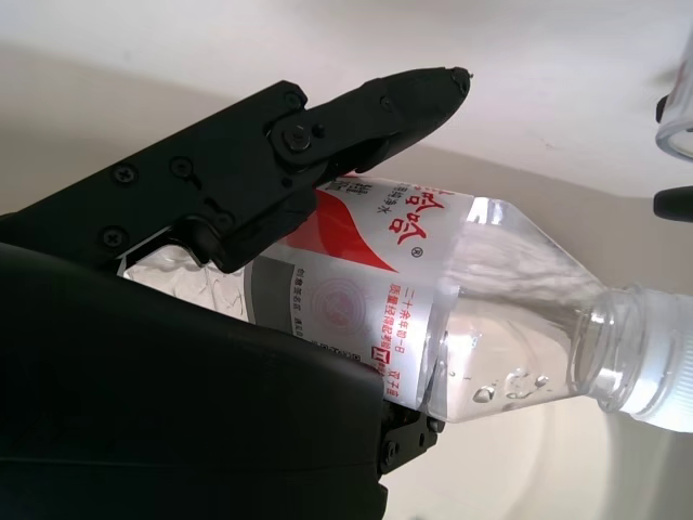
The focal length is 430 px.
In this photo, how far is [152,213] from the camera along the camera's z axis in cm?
6.9

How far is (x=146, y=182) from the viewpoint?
0.069 metres

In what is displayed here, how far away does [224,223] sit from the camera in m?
0.075

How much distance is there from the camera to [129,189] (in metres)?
0.068

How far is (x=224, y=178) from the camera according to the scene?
0.075 metres

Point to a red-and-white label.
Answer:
(357, 272)

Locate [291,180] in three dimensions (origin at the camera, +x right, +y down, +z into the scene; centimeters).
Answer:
(-1.2, -1.5, 8.1)

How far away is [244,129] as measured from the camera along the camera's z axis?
7.8cm

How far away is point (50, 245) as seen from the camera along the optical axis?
2.45 inches

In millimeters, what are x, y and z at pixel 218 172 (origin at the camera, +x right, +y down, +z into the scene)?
(-24, -16, 75)

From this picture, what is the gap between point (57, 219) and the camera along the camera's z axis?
2.48 inches
